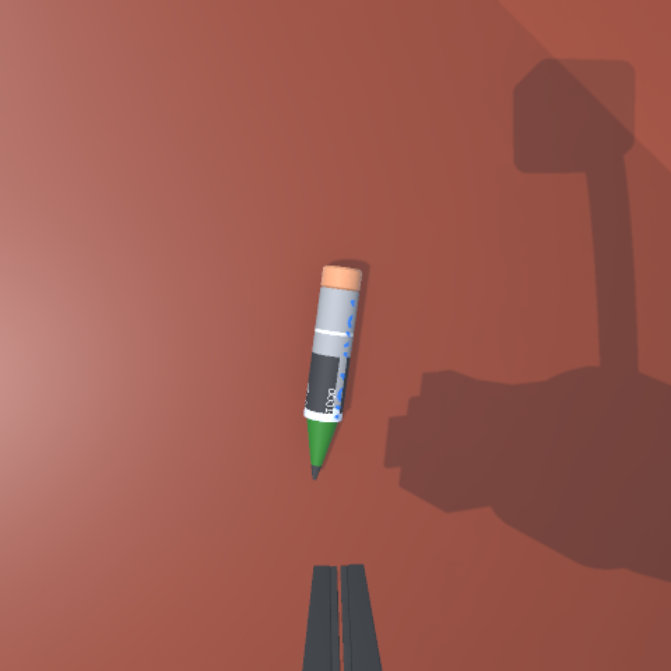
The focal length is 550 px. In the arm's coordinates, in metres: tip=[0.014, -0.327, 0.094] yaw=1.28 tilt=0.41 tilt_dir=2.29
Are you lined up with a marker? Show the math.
Marker: at (330, 358)
Where the gripper would land: (274, 436)
Gap right in the image ≈ 0.025 m
Gap up in the image ≈ 0.039 m
Image right, in the arm's axes = (cos(yaw), sin(yaw)) = (cos(1.28), sin(1.28)) = (0.287, 0.958)
Image up, in the arm's axes = (-sin(yaw), cos(yaw)) = (-0.958, 0.287)
Move = gap right × image right + gap up × image up = 0.025 × (0.287, 0.958) + 0.039 × (-0.958, 0.287) = (-0.030, 0.035) m
New position = tip + move = (0.014, -0.327) + (-0.030, 0.035) = (-0.016, -0.292) m
Distance to move = √((-0.030)² + 0.035²) = 0.046 m
Lined up (within 0.02 m)? 0.046 ≥ 0.02, so no
